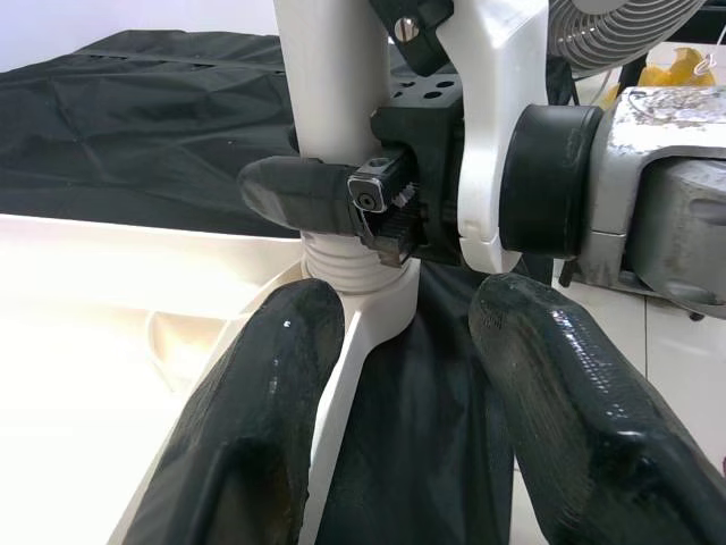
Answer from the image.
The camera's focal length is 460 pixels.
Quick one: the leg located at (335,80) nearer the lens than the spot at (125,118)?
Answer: Yes.
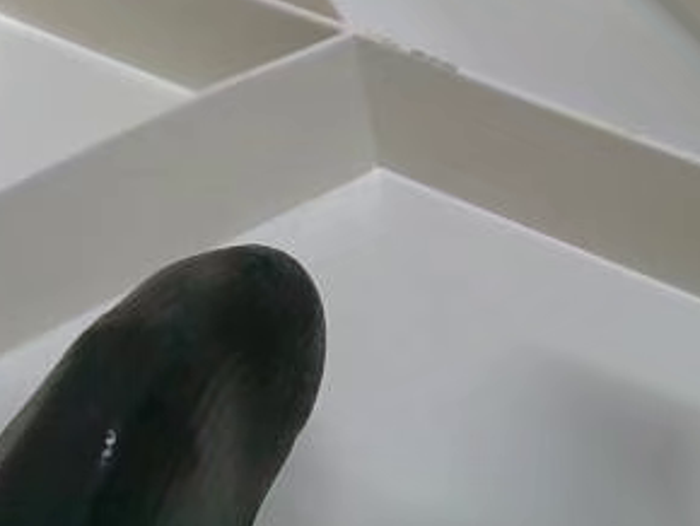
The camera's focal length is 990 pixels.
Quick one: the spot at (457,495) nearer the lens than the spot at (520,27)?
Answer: Yes.
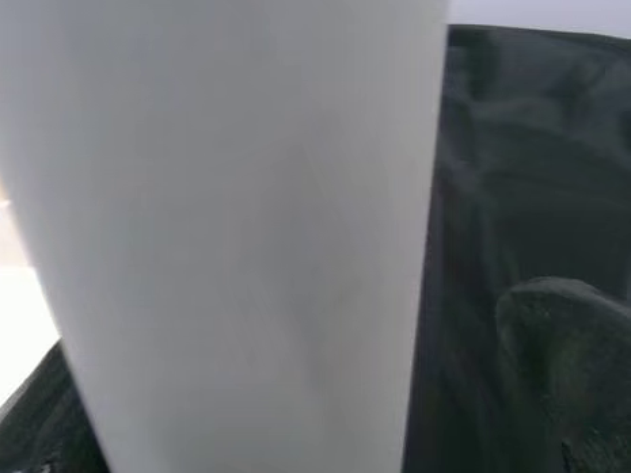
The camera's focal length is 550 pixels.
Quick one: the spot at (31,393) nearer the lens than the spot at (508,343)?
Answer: Yes.
